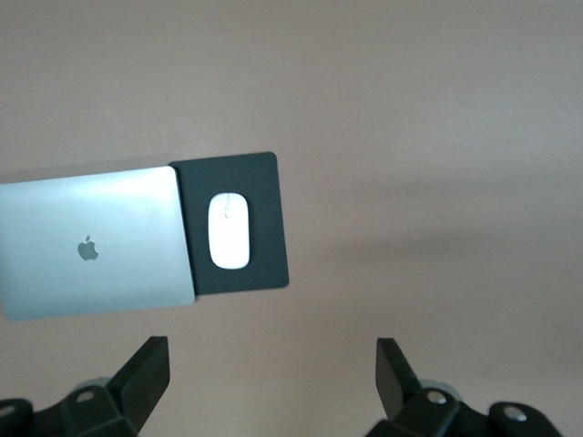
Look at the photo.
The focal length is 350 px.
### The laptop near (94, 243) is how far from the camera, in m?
0.523

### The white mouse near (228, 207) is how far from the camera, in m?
0.513

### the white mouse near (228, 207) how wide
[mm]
57

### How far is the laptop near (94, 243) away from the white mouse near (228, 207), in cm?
21.0

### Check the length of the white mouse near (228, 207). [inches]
4.4

